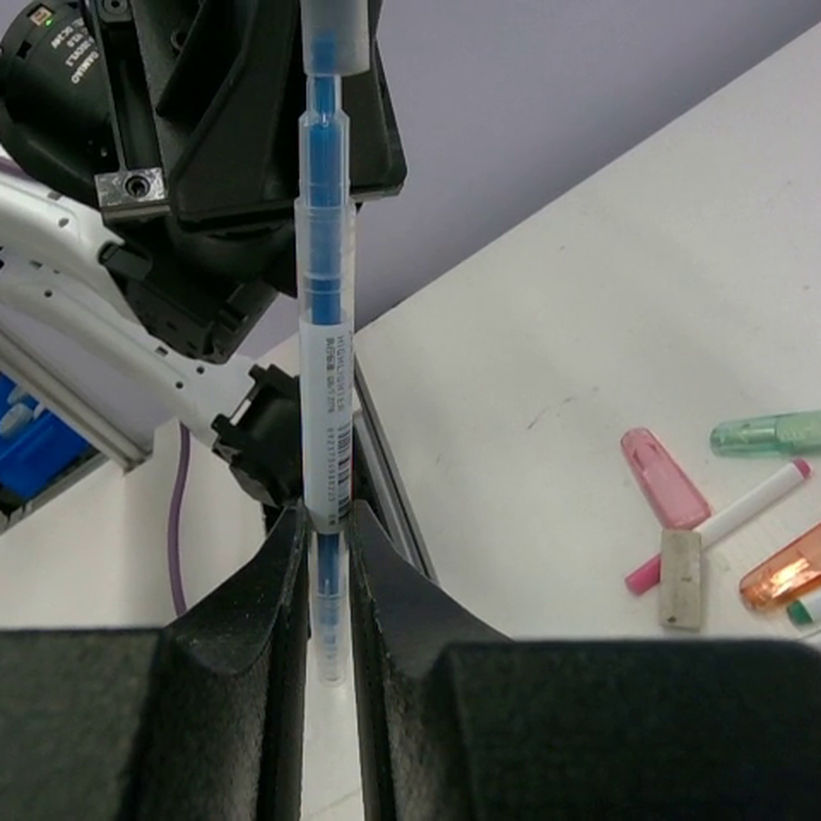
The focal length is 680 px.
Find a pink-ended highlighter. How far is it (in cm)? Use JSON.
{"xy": [678, 505], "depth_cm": 40.4}
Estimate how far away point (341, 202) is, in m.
0.111
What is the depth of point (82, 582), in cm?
74.1
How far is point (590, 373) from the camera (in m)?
0.525
